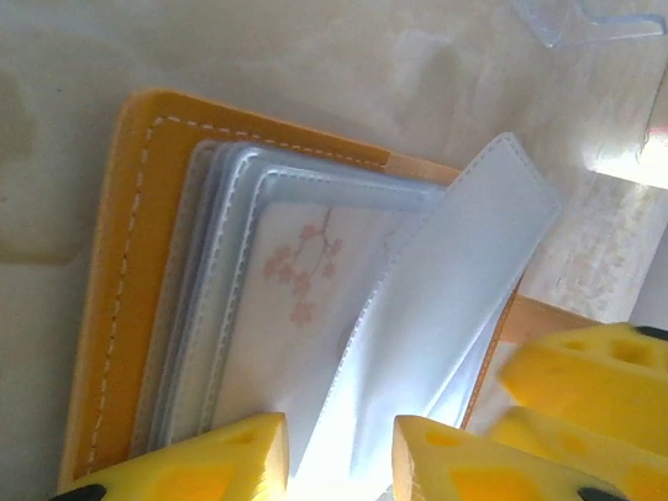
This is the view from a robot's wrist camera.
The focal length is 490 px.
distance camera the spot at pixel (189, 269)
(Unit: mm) 71 millimetres
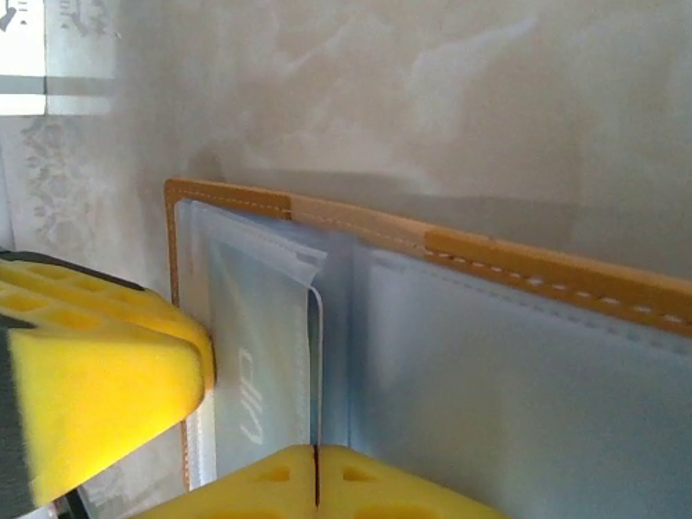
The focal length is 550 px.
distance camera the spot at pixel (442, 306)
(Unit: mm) 84 millimetres
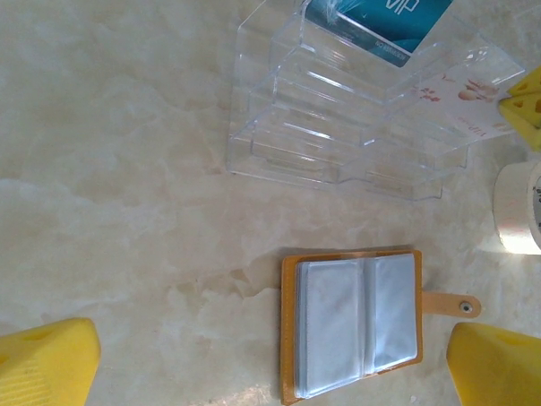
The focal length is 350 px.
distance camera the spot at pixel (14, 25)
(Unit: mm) 176 millimetres
